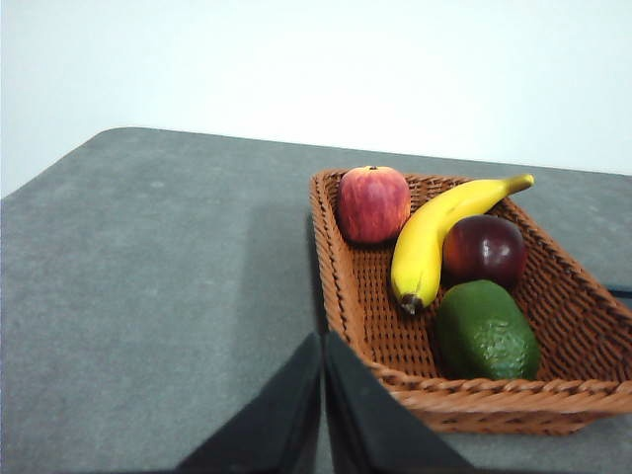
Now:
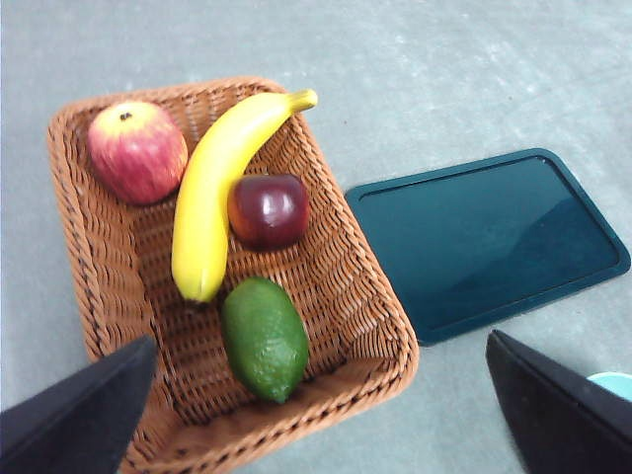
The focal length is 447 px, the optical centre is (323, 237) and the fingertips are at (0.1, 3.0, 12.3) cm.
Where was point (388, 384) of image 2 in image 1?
out of view
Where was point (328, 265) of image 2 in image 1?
[548, 312]
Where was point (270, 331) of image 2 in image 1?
[499, 312]
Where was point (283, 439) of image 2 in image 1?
[522, 398]
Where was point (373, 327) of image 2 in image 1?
[617, 361]
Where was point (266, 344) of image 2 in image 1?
[496, 322]
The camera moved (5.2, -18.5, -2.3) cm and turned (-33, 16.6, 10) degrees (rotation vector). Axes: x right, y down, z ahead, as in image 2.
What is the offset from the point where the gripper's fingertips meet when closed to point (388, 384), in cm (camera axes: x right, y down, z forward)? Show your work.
Match in image 1: out of view, so can't triangulate
Depth: about 28.3 cm
Right of the camera = (x - centre x) * depth / focal length = (388 - 323) * 28.3 / 447 = 4.1 cm
Down from the camera = (y - centre y) * depth / focal length = (384 - 237) * 28.3 / 447 = 9.3 cm
Offset = (right, down, depth) - fingertips = (4.1, 9.3, 28.3) - (0.1, 3.0, 12.3) = (4.0, 6.3, 16.0) cm
Would the fingertips close on that exact spot? no
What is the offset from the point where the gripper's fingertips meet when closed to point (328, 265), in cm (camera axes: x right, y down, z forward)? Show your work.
Match in image 1: (548, 312)
Lens distortion: small
Without the rotation = (548, 312) rotated by (33, -16.6, -10) degrees = (400, 18)
Disparity in y = 18 - 265 = -247 px
Pixels from centre = 18 - 237 = -219 px
Depth = (focal length * move down - pixels from centre * move ahead) / disparity = (447 * (-18.5) - (-219) * (-2.3)) / (-247) = (-8269.5 - 503.7) / (-247) = -8773.2 / (-247) = 35.5 cm
Right of the camera = (x - centre x) * depth / focal length = (328 - 323) * 35.5 / 447 = 0.4 cm
Down from the camera = (y - centre y) * depth / focal length = (265 - 237) * 35.5 / 447 = 2.2 cm
Offset = (right, down, depth) - fingertips = (0.4, 2.2, 35.5) - (0.1, 3.0, 12.3) = (0.3, -0.8, 23.2) cm
Would the fingertips close on that exact spot? no
